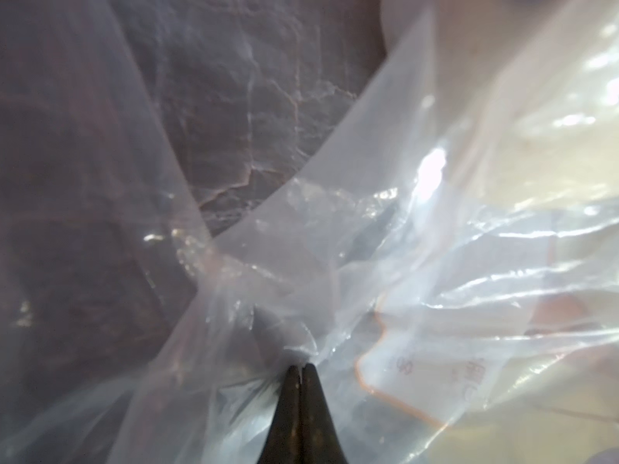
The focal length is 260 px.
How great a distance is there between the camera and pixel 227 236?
7.5cm

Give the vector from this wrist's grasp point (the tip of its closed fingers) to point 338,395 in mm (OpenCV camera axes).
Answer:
(15, 14, 15)

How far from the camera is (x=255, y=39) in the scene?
0.211ft

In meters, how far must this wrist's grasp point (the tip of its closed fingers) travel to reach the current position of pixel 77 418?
0.064

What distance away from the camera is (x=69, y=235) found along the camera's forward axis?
5.3cm

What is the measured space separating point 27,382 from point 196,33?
81mm

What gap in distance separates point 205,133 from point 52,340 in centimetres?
5.5

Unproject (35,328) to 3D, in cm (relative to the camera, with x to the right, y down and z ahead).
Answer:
(-5.8, 1.9, 5.4)

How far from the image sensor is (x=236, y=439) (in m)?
0.086

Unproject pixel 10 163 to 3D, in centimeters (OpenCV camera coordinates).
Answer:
(-5.6, -1.2, 4.6)

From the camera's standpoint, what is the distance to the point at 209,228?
7.0 centimetres

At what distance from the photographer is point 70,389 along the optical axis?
5.9cm

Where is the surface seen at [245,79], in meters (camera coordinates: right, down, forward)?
(-0.016, -0.036, 0.065)

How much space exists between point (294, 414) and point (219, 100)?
0.079 m

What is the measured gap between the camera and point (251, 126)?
0.069 metres

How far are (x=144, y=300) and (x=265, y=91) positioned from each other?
0.059 meters

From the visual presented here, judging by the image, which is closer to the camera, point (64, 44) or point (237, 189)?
point (64, 44)

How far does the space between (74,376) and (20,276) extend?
2.5 centimetres

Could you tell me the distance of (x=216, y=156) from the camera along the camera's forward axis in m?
0.066

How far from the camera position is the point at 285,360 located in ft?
0.288

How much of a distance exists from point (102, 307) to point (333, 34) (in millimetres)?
90

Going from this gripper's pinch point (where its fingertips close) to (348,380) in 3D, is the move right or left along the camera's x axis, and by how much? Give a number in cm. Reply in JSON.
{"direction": "right", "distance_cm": 1.9}

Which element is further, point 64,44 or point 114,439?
point 114,439
